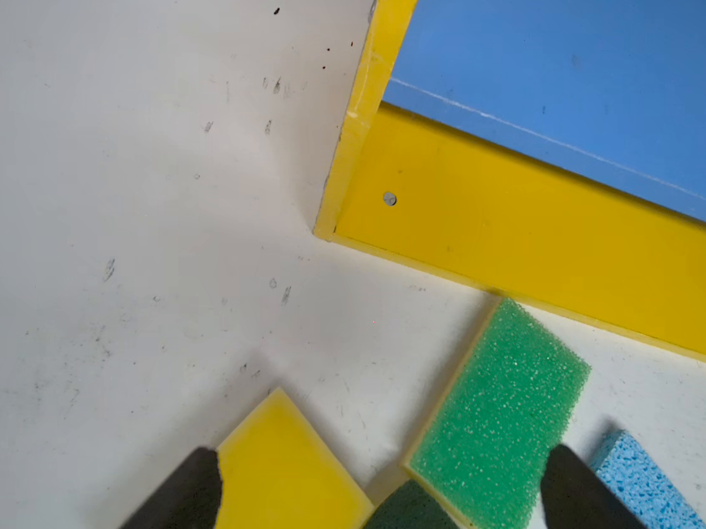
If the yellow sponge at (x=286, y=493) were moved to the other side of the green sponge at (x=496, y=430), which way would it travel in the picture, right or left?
right

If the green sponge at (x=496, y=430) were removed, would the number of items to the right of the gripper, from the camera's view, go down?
yes

